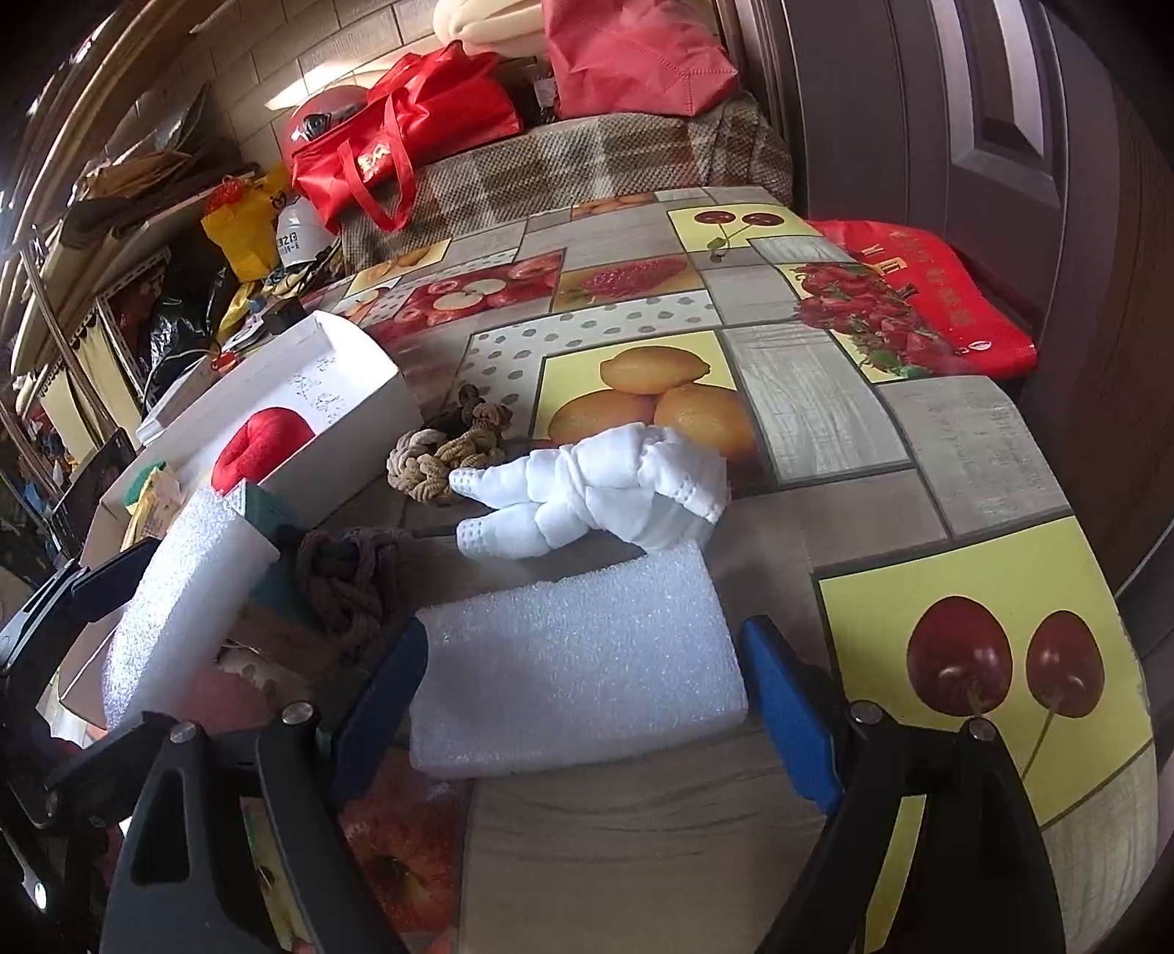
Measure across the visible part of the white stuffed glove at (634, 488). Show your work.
Real span ≈ 7.4 cm
Endpoints: (483, 505), (726, 479)
Span in pixels = √((726 − 483)² + (505 − 479)²) = 244 px
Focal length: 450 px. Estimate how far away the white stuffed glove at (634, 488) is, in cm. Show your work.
Depth = focal length × real span / span in pixels = 450 × 7.4 / 244 = 13.6 cm
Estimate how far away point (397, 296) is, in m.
0.419
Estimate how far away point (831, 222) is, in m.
0.486
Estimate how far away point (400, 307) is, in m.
0.386
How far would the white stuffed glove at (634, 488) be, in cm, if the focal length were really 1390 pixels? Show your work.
Depth = focal length × real span / span in pixels = 1390 × 7.4 / 244 = 42.2 cm
